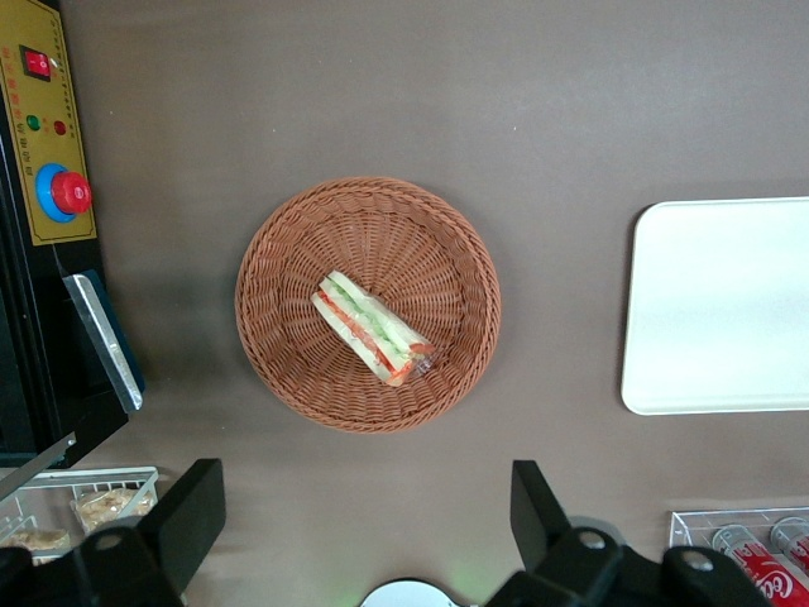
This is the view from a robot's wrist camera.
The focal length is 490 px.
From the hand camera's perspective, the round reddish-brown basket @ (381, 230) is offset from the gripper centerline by 3.0 inches up.
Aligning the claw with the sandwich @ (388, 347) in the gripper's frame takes 0.2 inches left and 1.5 inches down.
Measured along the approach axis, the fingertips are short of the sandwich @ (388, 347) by 12.7 inches.
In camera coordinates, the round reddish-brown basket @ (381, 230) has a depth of 21.9 inches.
